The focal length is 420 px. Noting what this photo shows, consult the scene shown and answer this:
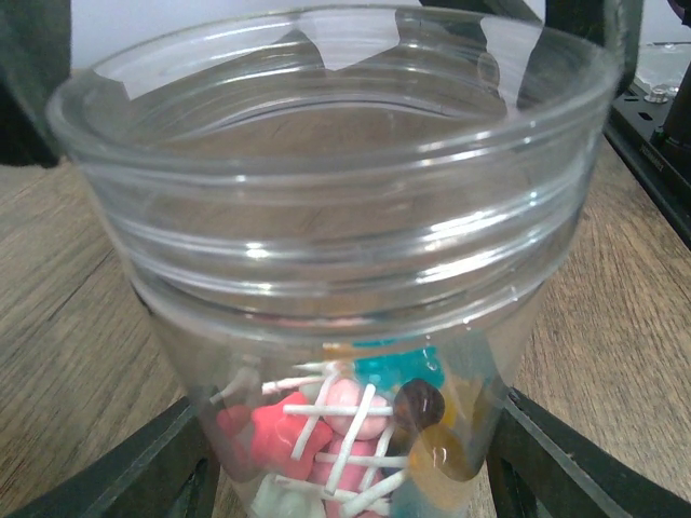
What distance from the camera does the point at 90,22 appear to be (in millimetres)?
558

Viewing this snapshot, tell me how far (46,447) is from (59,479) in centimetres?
1.6

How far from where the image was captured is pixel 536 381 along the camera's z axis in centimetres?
15.5

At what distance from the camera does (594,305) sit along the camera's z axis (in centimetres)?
18.2

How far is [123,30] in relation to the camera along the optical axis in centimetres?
55.8

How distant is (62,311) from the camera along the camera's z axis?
19.8 centimetres

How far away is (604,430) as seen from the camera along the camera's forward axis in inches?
5.48

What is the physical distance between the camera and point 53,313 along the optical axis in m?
0.20

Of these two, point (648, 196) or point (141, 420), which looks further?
point (648, 196)

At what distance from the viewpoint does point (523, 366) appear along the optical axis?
0.526ft

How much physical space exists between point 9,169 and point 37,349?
0.23 meters

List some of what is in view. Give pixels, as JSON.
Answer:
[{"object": "small clear jar", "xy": [325, 216]}]

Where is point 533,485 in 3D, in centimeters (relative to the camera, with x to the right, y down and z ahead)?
(2.8, 3.3, 6.3)

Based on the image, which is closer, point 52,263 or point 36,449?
point 36,449

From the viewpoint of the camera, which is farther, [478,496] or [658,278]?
[658,278]

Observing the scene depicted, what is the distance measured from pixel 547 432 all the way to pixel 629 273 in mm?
167

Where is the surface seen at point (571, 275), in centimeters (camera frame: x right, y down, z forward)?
(10.4, 0.6, 19.8)

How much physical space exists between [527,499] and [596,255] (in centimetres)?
17.4
